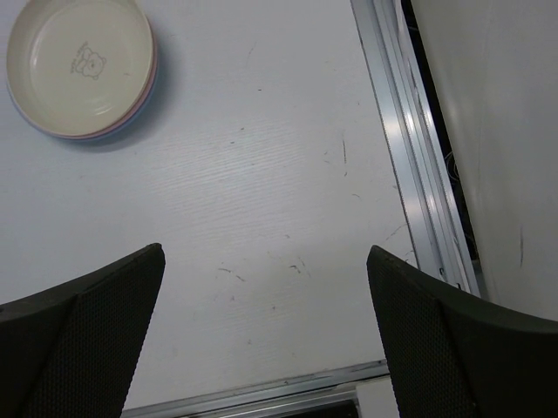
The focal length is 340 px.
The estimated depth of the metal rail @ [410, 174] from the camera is 43.1 cm.
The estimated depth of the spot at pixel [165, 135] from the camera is 44.4 cm.
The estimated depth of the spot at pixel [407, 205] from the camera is 42.7 cm.
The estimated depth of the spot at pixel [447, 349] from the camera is 7.9 cm.
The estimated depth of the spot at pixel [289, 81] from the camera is 44.4 cm.
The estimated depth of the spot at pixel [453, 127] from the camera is 45.0 cm.
